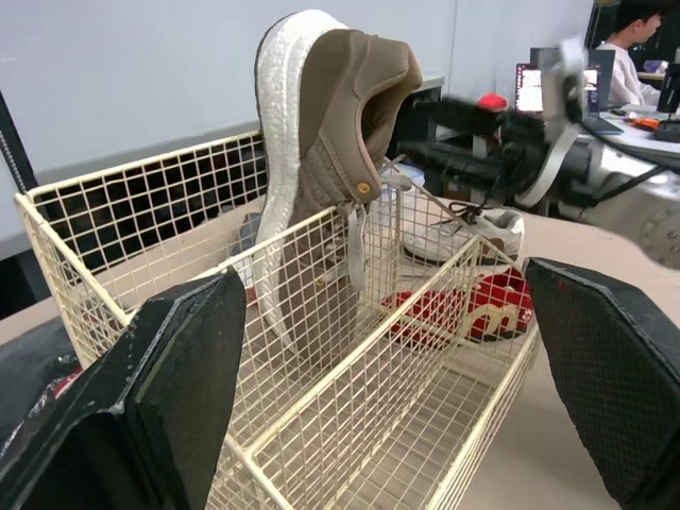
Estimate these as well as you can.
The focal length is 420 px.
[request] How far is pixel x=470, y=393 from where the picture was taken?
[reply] about 36.2 centimeters
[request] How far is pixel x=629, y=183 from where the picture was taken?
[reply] about 27.7 centimeters
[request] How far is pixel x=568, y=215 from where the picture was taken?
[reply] about 30.6 centimeters
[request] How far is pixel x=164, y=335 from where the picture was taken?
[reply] about 6.5 centimeters
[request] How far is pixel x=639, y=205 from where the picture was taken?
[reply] about 28.0 centimeters
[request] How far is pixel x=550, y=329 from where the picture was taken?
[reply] about 9.0 centimeters
